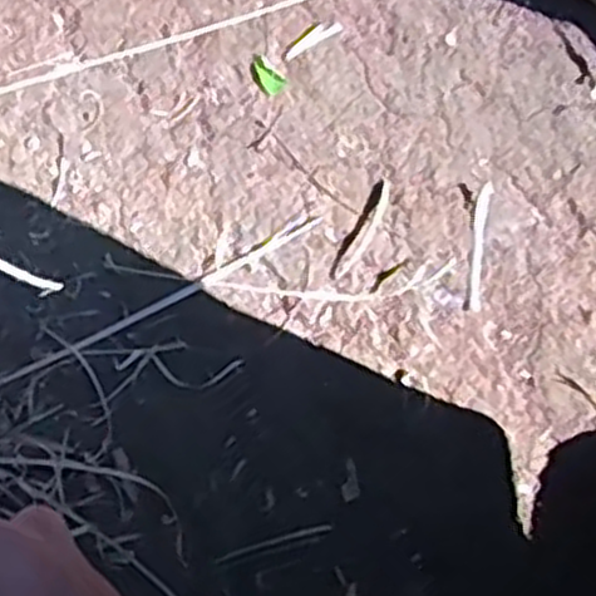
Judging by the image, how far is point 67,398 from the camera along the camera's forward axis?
656 mm

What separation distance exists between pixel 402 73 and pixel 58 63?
0.27 metres

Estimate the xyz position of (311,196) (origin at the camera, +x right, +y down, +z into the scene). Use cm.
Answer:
(0.9, -7.8, 71.9)

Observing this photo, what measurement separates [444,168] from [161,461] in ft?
1.01

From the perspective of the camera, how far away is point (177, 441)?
665mm

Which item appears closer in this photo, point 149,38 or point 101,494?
point 101,494

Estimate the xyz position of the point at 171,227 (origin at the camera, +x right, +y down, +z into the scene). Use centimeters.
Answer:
(-9.5, -5.3, 70.0)

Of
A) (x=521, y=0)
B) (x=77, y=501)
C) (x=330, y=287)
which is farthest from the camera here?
(x=521, y=0)

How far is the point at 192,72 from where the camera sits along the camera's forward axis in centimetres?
72.9

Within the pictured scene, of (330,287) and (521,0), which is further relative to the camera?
(521,0)

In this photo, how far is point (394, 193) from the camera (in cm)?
73.1

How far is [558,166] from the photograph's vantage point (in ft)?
2.47

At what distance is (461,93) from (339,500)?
328 millimetres

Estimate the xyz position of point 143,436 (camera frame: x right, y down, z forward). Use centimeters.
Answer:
(-10.9, 9.6, 66.1)

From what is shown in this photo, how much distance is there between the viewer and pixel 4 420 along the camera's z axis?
25.40 inches

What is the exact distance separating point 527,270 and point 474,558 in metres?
0.21

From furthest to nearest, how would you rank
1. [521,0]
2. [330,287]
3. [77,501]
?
[521,0] > [330,287] > [77,501]

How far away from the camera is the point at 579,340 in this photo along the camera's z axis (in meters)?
0.73

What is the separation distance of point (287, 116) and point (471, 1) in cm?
18.3

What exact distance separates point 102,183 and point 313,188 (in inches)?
6.32

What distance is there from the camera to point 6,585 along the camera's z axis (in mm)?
332

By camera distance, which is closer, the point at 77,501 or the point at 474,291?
the point at 77,501

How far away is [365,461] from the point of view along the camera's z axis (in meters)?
0.68
